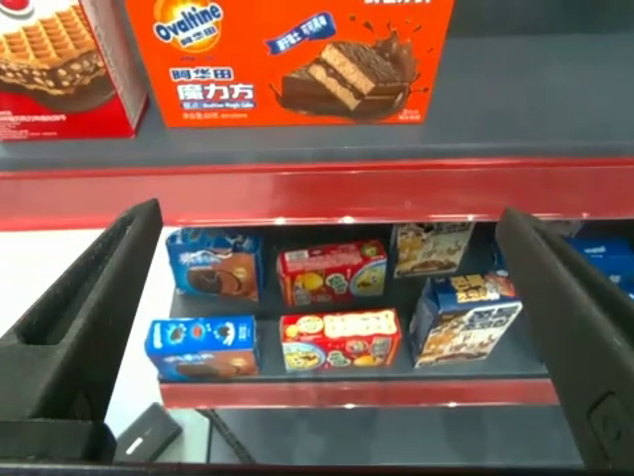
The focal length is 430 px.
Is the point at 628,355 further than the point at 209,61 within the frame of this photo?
No

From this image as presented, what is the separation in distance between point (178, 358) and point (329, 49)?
402 millimetres

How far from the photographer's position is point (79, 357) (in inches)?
3.12

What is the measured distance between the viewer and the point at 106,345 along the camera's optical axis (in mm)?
91

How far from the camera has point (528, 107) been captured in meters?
0.289

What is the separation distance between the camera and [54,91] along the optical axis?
0.241 meters

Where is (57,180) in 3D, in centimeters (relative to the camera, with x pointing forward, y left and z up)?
(24.9, 15.4, 3.4)

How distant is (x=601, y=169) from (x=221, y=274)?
46.4 centimetres

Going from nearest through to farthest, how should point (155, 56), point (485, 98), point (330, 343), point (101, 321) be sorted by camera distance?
point (101, 321) → point (155, 56) → point (485, 98) → point (330, 343)

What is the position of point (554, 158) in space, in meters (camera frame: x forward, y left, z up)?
(0.267, -0.142, 0.048)

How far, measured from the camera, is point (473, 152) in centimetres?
26.5

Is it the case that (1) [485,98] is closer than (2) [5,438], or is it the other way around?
(2) [5,438]

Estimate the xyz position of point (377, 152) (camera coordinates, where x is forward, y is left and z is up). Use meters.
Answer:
(0.263, -0.036, 0.051)

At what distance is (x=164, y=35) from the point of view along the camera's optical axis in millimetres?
226

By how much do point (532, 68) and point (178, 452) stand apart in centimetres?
98.6

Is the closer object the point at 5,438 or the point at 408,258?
the point at 5,438

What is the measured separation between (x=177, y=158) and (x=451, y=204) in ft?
0.551

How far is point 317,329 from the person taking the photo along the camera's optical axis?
513 millimetres

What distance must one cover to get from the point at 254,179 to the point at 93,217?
0.104m

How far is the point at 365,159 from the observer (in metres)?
0.265

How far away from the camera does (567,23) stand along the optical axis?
1.204 ft

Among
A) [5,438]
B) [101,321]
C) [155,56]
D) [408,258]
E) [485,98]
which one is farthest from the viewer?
[408,258]

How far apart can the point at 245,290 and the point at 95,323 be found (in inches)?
21.27
